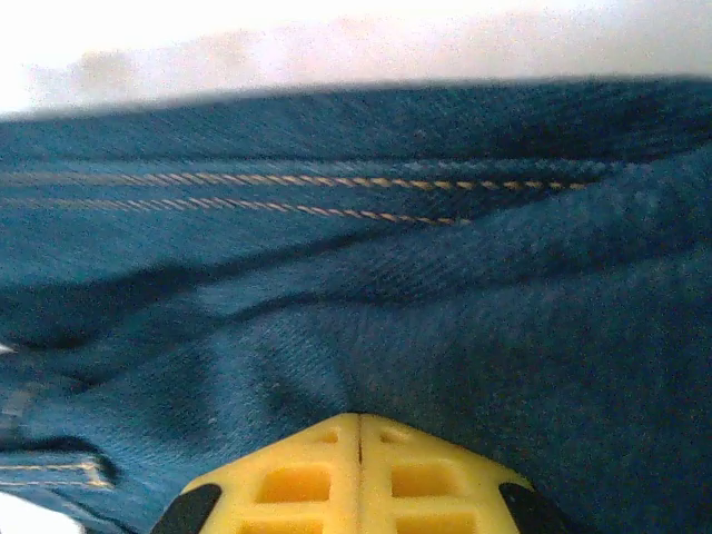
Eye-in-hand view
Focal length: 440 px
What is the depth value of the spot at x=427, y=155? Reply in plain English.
Its depth is about 86 millimeters.

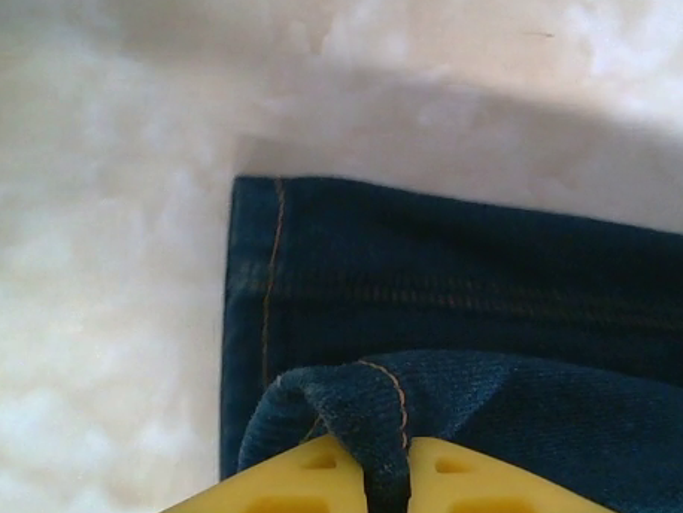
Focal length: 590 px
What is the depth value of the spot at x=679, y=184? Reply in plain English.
Its depth is about 197 millimeters.

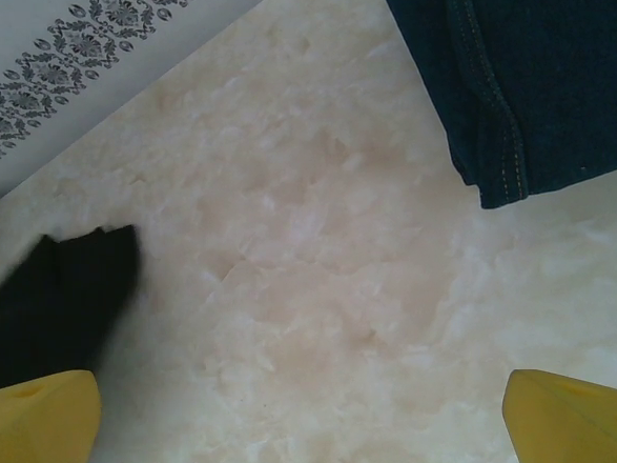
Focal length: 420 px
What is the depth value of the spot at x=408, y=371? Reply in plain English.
Its depth is about 263 millimeters.

